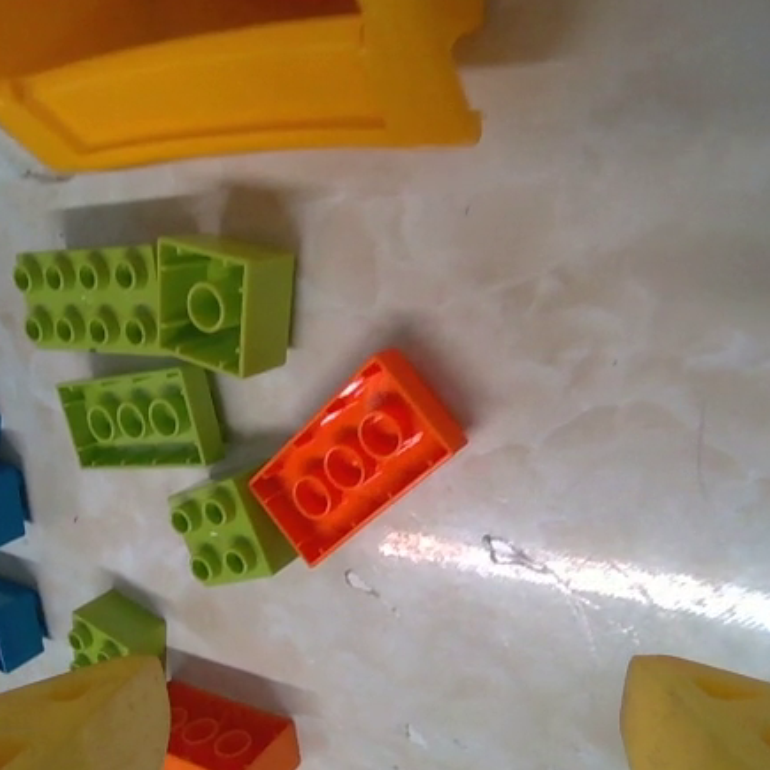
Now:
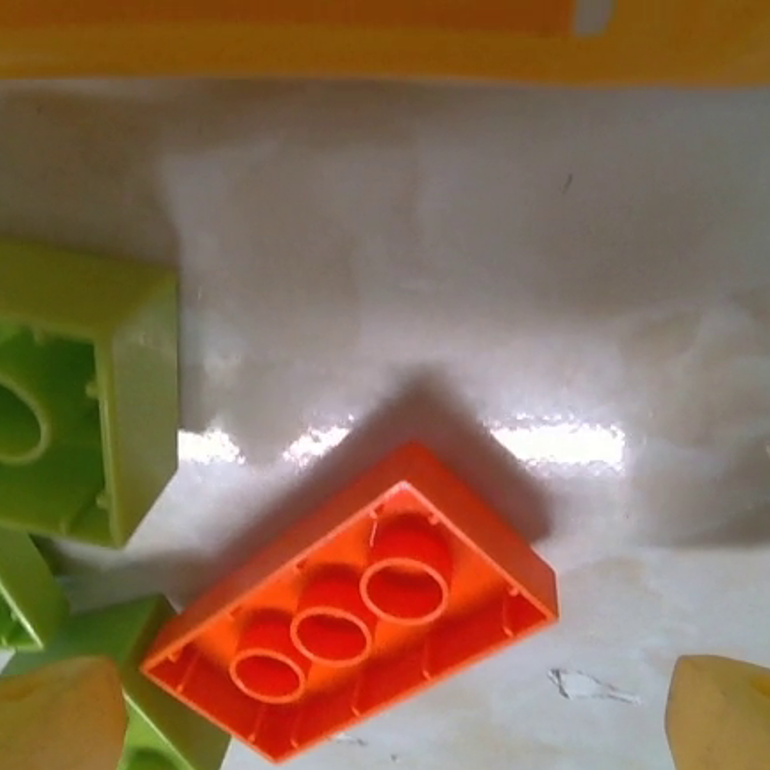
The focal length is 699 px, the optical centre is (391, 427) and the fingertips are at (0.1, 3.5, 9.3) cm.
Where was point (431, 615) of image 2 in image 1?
[393, 454]
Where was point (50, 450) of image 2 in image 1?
[223, 325]
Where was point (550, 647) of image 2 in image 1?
[482, 514]
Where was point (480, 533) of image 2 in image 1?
[415, 396]
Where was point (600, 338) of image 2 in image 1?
[488, 297]
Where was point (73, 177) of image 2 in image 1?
[261, 213]
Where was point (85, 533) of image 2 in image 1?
[229, 370]
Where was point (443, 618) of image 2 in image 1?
[408, 469]
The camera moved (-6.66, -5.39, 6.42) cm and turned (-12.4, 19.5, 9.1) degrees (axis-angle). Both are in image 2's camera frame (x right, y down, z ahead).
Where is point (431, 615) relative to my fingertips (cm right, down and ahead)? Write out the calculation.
Match in image 1: (393, 454)
Lens distortion: small
Without the rotation = (393, 454) rotated by (12.4, -19.5, -9.1) degrees = (136, 317)
Parallax in y = 317 − 615 = -298 px
Pixels from centre = 317 − 427 = -110 px
Depth = (focal length × move down − pixels from centre × move ahead) / parallax = (699 × (-5.39) − (-110) × 6.42) / (-298) = (-3767.61 − (-706.2)) / (-298) = -3061.41 / (-298) = 10.3 cm
Right of the camera = (x − centre x) × depth / focal length = (431 − 391) × 10.3 / 699 = 0.6 cm
Down from the camera = (y − centre y) × depth / focal length = (615 − 427) × 10.3 / 699 = 2.8 cm
From the fingertips = (right, down, depth) − fingertips = (0.6, 2.8, 10.3) − (0.1, 3.5, 9.3) = (0.5, -0.7, 1.0) cm
Is that point where the fingertips would close? maybe
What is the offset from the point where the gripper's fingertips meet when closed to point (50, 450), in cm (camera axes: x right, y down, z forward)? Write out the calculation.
Match in image 1: (223, 325)
Lens distortion: small
Without the rotation = (223, 325) rotated by (12.4, -19.5, -9.1) degrees = (-116, 187)
Parallax in y = 187 − 450 = -263 px
Pixels from centre = 187 − 427 = -240 px
Depth = (focal length × move down − pixels from centre × move ahead) / parallax = (699 × (-5.39) − (-240) × 6.42) / (-263) = (-3767.61 − (-1540.8)) / (-263) = -2226.81 / (-263) = 8.5 cm
Right of the camera = (x − centre x) × depth / focal length = (50 − 391) × 8.5 / 699 = -4.1 cm
Down from the camera = (y − centre y) × depth / focal length = (450 − 427) × 8.5 / 699 = 0.3 cm
From the fingertips = (right, down, depth) − fingertips = (-4.1, 0.3, 8.5) − (0.1, 3.5, 9.3) = (-4.2, -3.2, -0.8) cm
Is that point where the fingertips would close? no
